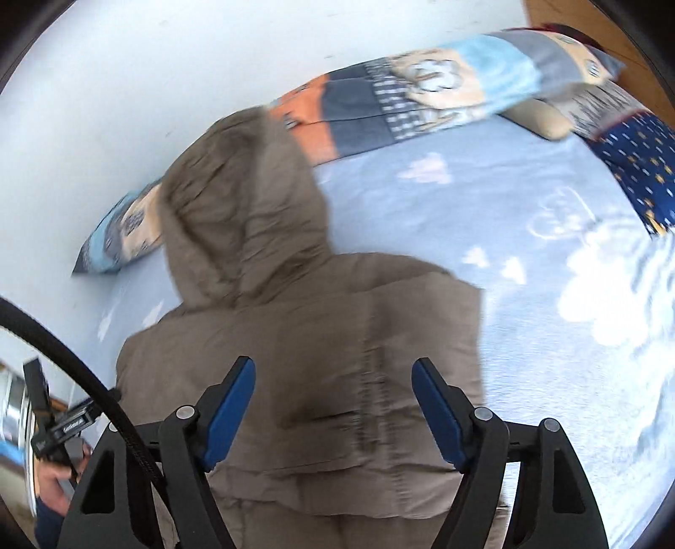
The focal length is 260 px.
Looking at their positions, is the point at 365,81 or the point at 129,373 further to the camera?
the point at 365,81

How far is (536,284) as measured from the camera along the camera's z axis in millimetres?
193

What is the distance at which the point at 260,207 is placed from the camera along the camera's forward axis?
28.7cm

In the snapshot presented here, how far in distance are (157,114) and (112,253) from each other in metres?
0.615

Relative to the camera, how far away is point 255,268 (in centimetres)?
29.5

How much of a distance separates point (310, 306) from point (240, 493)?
178 mm

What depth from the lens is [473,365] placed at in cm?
14.9

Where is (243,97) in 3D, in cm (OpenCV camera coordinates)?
(-33.1, -71.2, 72.0)

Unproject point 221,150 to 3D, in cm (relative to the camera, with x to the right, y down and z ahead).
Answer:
(-16.5, -20.7, 31.9)

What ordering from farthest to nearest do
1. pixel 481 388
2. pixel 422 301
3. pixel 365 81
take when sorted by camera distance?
pixel 365 81 > pixel 422 301 > pixel 481 388

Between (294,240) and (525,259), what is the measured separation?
0.257m

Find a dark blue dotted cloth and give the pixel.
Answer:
[641,168]

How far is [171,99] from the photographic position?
66.3 centimetres

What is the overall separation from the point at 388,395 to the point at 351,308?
0.075 metres

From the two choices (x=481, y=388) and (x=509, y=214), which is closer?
(x=481, y=388)

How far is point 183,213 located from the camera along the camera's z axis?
34.9 cm

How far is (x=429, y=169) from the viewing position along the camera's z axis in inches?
14.35

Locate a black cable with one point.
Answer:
[83,370]

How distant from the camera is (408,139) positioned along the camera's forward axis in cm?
43.4
